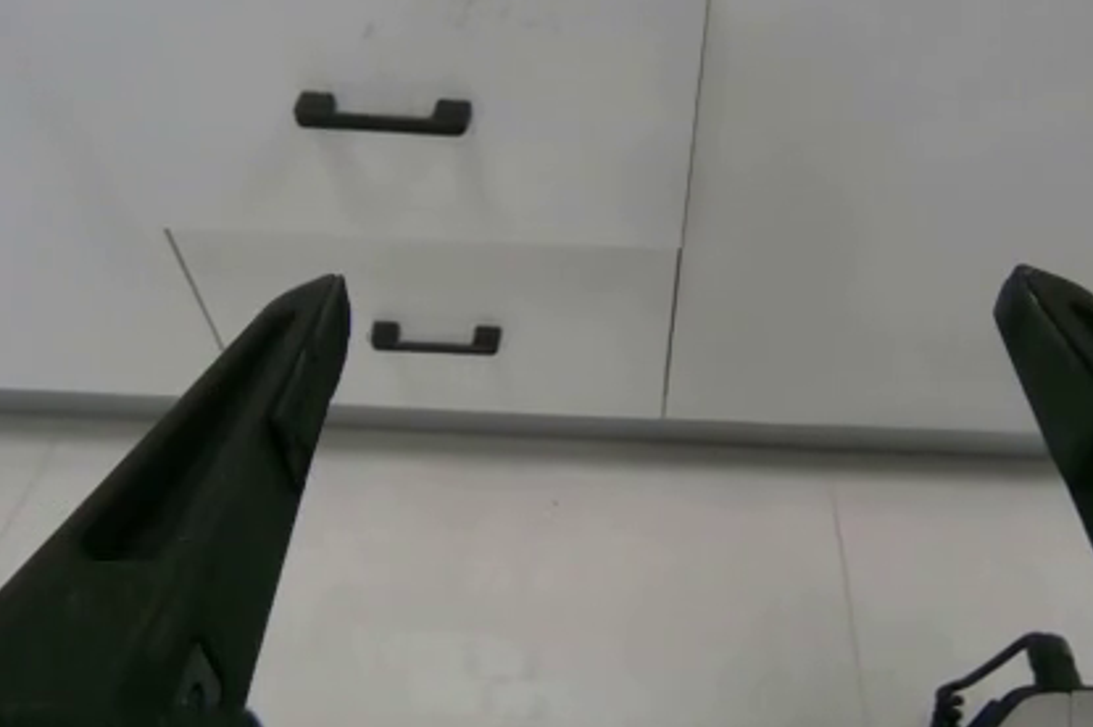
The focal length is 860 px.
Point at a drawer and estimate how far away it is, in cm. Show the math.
Position in the image: (196, 11)
Endpoints: (13, 60), (697, 84)
Apparent span = sqrt((697 - 13)^2 + (84 - 60)^2) = 684 px
Real span: about 40.1 cm
Depth = focal length * real span / apparent span = 860 * 40.1 / 684 = 50.4 cm
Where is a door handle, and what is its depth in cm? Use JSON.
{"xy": [319, 114], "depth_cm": 49.5}
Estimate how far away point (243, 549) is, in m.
0.09
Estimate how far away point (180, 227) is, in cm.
59.0
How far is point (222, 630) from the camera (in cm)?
8.5
